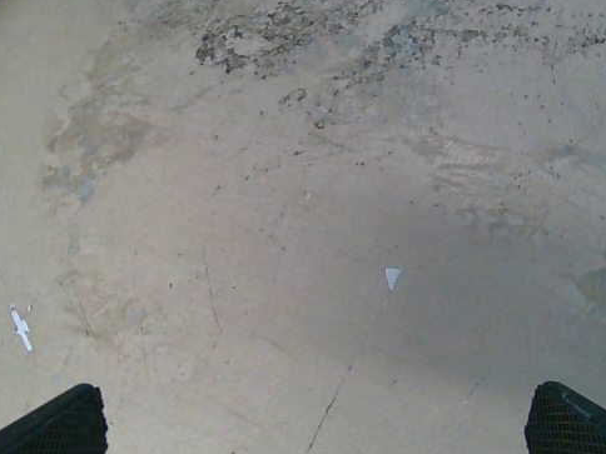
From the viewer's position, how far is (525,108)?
0.324 metres

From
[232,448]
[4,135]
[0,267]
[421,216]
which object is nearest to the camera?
[232,448]

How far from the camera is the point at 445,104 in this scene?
33.4 centimetres

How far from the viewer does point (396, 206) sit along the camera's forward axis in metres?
0.311

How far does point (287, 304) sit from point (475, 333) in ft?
0.361

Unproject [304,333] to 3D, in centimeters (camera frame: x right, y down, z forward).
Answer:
(0.1, 6.3, 28.9)

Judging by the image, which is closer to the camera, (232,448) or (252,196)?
(232,448)

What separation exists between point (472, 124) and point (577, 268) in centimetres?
11.3

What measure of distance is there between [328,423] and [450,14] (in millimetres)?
298

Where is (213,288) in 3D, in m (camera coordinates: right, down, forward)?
(-0.056, 0.039, 0.309)

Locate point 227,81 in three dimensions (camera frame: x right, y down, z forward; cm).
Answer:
(-5.7, -10.9, 37.2)

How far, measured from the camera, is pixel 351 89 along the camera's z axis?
351mm

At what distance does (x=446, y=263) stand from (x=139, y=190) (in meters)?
0.213

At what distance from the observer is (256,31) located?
387 mm

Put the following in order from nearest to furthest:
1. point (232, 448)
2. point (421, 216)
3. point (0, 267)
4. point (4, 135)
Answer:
point (232, 448), point (421, 216), point (0, 267), point (4, 135)

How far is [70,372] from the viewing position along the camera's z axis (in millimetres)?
302

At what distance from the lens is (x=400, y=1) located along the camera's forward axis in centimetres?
37.6

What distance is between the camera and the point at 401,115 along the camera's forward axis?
336mm

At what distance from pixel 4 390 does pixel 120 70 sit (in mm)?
248

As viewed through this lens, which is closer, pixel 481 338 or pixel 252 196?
pixel 481 338

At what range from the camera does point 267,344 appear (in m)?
0.290

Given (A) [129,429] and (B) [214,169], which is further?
(B) [214,169]

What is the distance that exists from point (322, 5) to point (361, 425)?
0.307 meters
